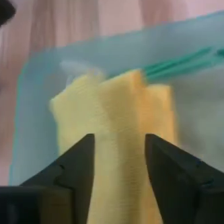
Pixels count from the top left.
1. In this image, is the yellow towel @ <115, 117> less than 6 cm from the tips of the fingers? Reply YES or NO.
YES
